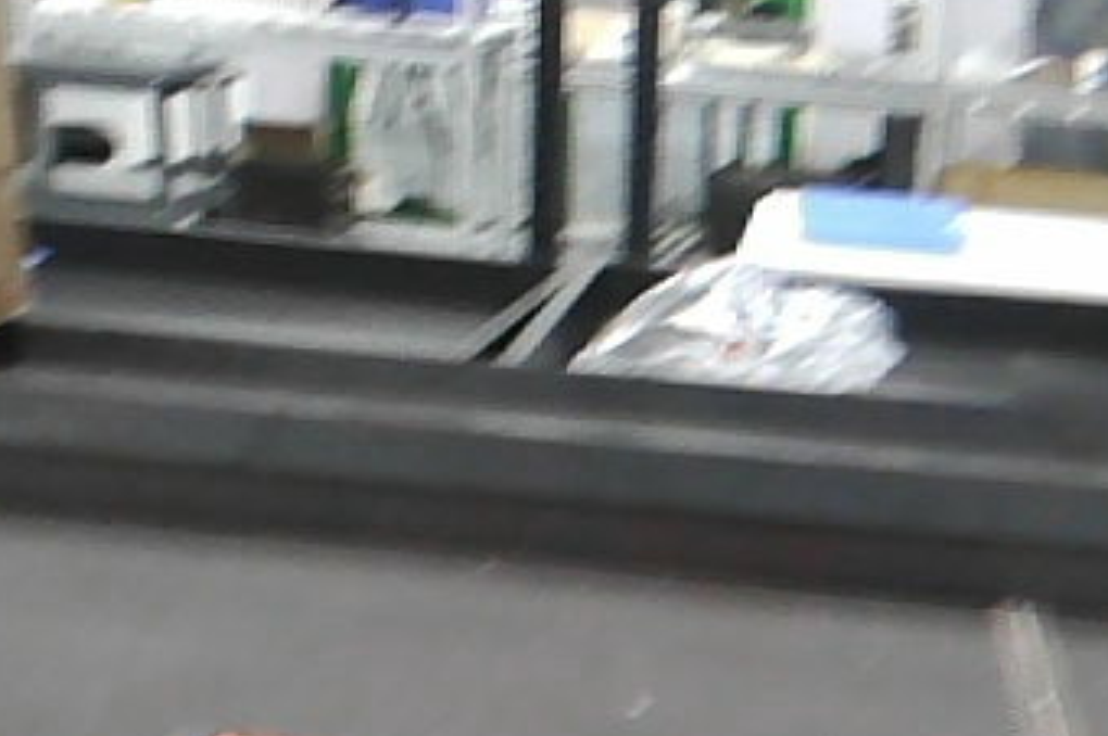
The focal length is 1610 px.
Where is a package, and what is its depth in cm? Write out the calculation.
Position in the image: (725, 320)
Edge pixels: (622, 314), (898, 338)
Size in the image = sqrt((898 - 622)^2 + (338 - 314)^2) = 277 px
True size: about 29.9 cm
Distance from the camera = focal length * true size / size in the image = 1610 * 29.9 / 277 = 173.8 cm
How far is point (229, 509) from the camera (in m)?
1.00
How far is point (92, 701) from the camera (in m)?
0.78
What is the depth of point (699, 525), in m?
0.96
